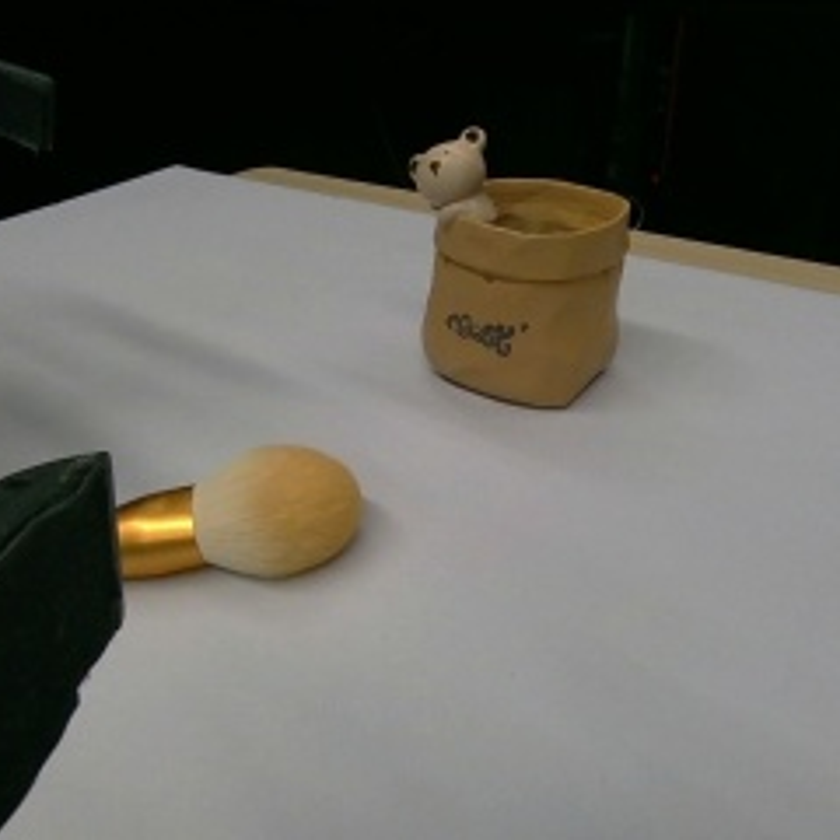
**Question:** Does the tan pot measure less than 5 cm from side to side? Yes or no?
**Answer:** No.

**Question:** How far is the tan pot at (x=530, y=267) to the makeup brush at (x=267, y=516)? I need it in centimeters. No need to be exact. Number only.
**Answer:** 14

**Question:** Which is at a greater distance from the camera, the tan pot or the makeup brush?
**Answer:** tan pot

